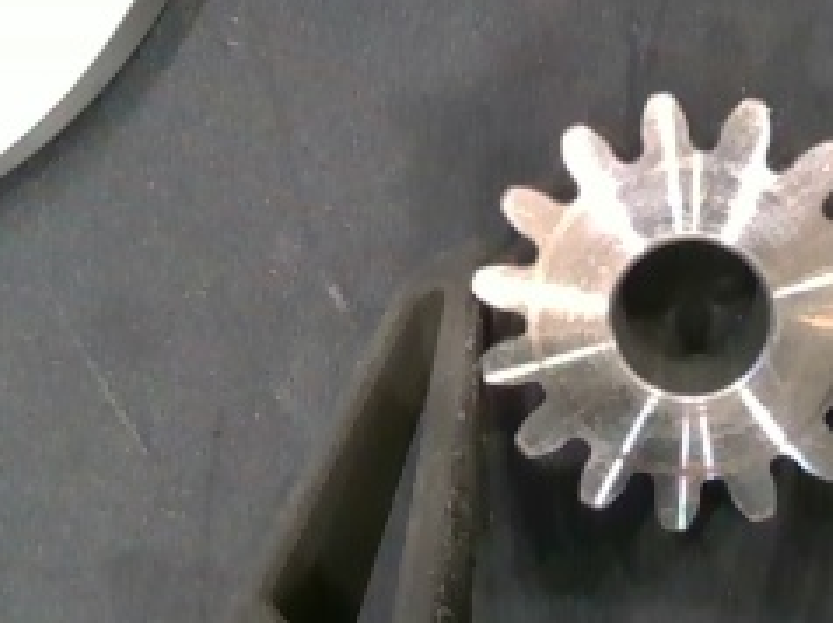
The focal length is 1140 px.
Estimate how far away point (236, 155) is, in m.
0.13
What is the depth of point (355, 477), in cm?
9.1
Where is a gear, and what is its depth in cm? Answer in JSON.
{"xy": [694, 306], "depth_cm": 11.8}
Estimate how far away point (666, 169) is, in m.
0.11
